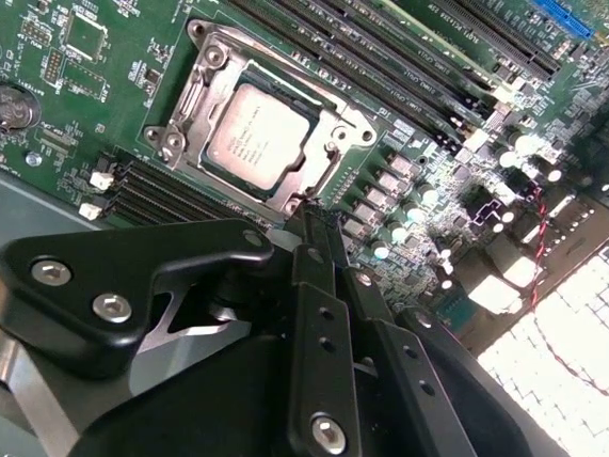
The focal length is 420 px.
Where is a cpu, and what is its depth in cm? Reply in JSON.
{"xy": [259, 135], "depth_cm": 20.7}
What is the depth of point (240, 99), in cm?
20.0
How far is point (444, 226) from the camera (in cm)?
23.7
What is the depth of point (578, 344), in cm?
22.8
